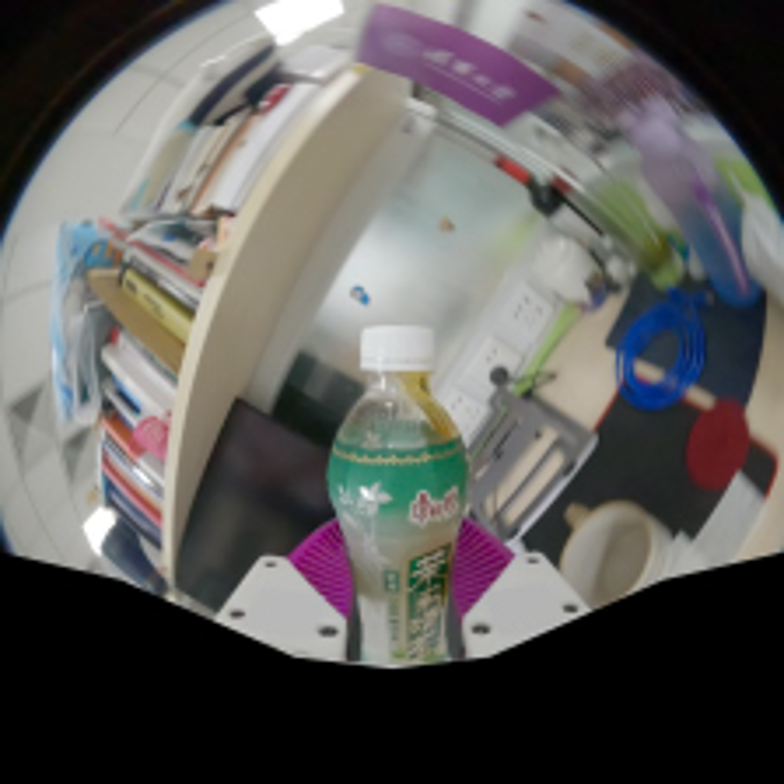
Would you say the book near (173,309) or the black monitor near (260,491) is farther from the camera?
The black monitor

